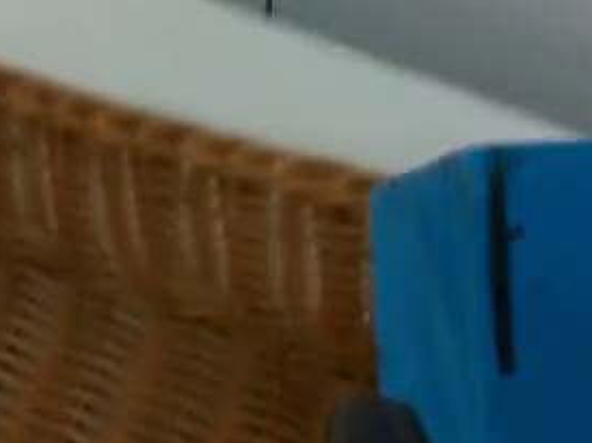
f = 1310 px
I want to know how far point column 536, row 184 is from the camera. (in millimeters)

approx. 82 millimeters

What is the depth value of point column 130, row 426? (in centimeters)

approx. 34.1 centimeters

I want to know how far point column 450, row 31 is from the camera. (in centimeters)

approx. 46.8 centimeters

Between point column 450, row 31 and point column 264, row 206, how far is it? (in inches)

approx. 6.4 inches

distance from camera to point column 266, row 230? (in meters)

approx. 0.336 meters

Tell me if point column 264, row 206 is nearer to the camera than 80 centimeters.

yes

